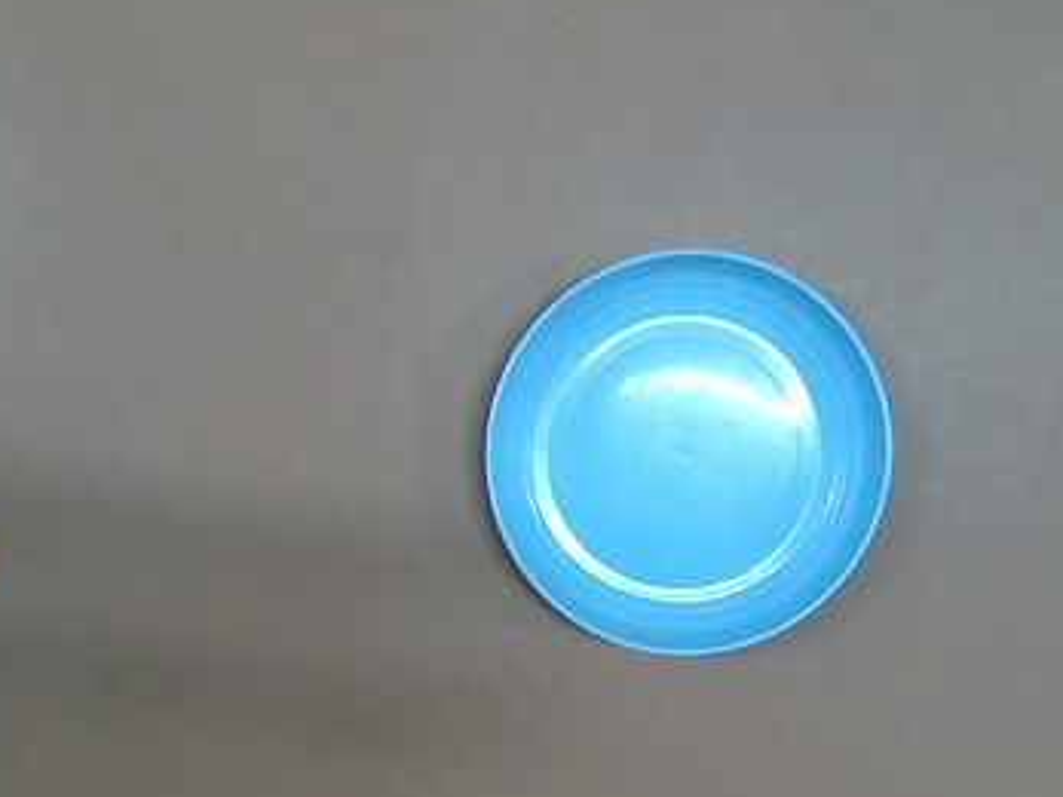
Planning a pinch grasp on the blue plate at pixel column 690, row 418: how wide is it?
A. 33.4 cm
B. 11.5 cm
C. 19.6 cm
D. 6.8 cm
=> C
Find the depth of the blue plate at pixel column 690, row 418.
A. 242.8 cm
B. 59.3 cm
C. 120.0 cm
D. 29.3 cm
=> B
